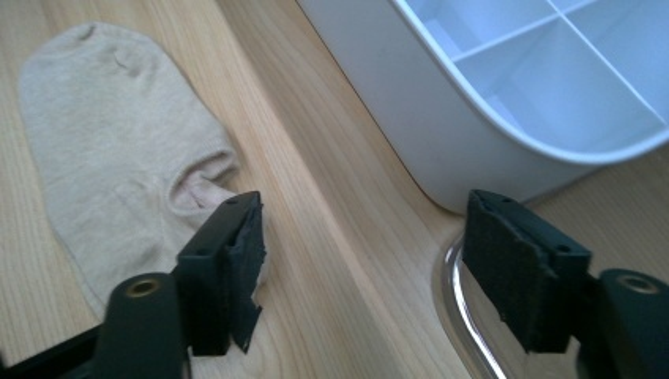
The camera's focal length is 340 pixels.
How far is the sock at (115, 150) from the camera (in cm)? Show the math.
Physical size ≈ 8.6 cm
Edges: (44, 199), (195, 97)
Size in pixels = √((195 - 44)² + (199 - 97)²) = 182 px
Depth = focal length × physical size / size in pixels = 340 × 8.6 / 182 = 16.1 cm
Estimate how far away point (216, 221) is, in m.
0.081
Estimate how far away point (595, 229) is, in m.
0.171
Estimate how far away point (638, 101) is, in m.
0.131
